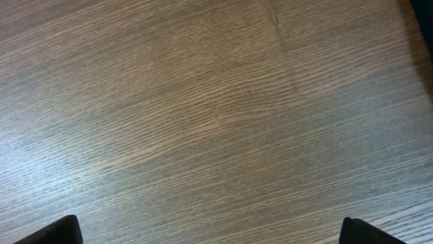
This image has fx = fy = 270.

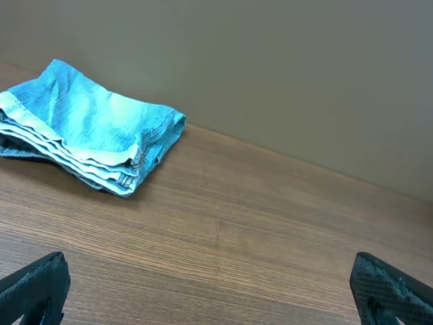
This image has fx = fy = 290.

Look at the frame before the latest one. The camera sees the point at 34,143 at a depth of 246 mm.
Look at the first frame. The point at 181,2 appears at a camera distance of 250 mm.
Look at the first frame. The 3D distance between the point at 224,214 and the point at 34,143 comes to 186 mm.
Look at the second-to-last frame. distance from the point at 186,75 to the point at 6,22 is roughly 179 mm
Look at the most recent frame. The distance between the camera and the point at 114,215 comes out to 332 mm.
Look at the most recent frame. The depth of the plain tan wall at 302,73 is 550 mm.
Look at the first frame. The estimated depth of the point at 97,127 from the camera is 245 mm.
